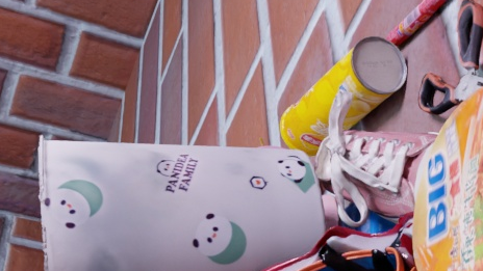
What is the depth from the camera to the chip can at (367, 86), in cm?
113.3
